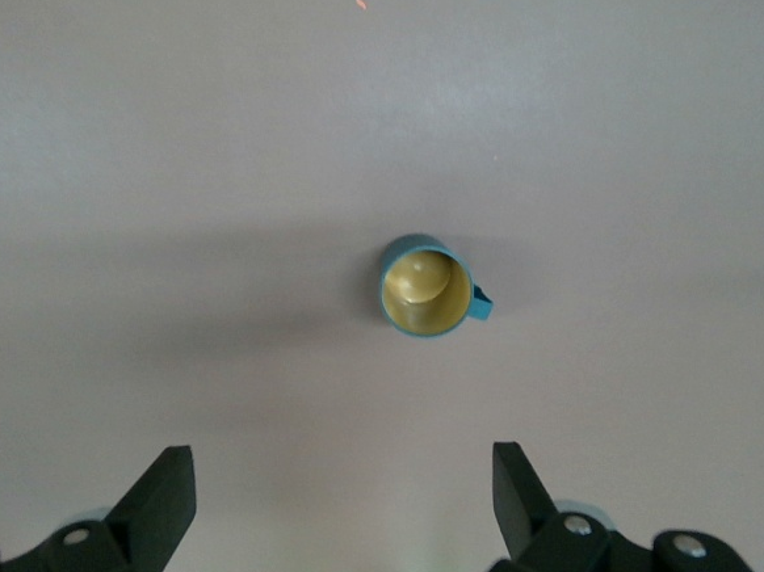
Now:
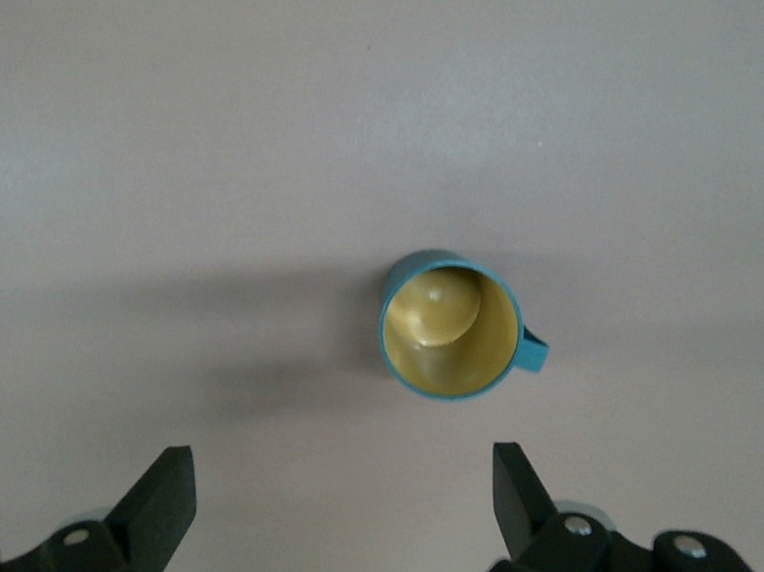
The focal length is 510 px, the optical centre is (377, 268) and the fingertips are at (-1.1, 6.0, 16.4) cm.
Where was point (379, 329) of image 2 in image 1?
[379, 291]
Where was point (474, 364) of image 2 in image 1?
[443, 315]
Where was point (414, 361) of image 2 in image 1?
[402, 312]
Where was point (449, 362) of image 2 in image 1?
[427, 314]
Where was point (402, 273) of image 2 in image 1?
[395, 252]
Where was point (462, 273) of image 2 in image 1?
[439, 254]
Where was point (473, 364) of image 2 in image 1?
[442, 315]
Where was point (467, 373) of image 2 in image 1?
[438, 321]
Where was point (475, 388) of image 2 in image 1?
[442, 330]
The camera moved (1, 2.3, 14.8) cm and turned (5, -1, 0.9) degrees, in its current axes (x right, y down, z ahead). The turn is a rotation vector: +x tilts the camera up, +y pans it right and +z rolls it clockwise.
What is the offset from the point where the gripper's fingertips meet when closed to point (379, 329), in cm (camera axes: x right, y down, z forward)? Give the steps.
Match in image 1: (379, 291)
Lens distortion: small, but the shift is too small to rely on once the turn is undone
Estimated depth ≈ 28.5 cm
Right of the camera = (x - centre x) × depth / focal length = (379 - 377) × 28.5 / 510 = 0.1 cm
Down from the camera = (y - centre y) × depth / focal length = (329 - 268) × 28.5 / 510 = 3.4 cm
Offset = (right, down, depth) - fingertips = (0.1, 3.4, 28.5) - (-1.1, 6.0, 16.4) = (1.2, -2.6, 12.1) cm
Is that point where the fingertips would close? no
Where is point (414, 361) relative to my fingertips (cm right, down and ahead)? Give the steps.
Match in image 1: (402, 312)
Lens distortion: small
Corrected for the turn = (402, 312) rotated by (-5, 1, -0.9) degrees = (412, 357)
Shift in y = 357 - 361 = -4 px, too small to triangulate
Estimated depth ≈ 35.2 cm
Right of the camera = (x - centre x) × depth / focal length = (414 - 377) × 35.2 / 510 = 2.6 cm
Down from the camera = (y - centre y) × depth / focal length = (361 - 268) × 35.2 / 510 = 6.4 cm
Offset = (right, down, depth) - fingertips = (2.6, 6.4, 35.2) - (-1.1, 6.0, 16.4) = (3.7, 0.4, 18.8) cm
Is that point where the fingertips would close? no
